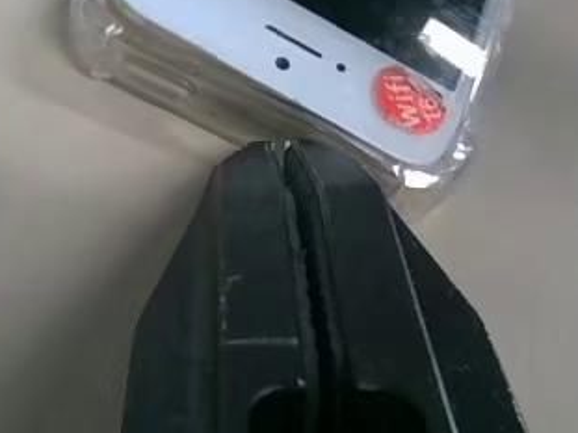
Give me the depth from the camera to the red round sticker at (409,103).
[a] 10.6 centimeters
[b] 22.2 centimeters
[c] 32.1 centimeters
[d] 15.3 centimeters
a
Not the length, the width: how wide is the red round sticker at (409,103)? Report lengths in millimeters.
11 millimeters.
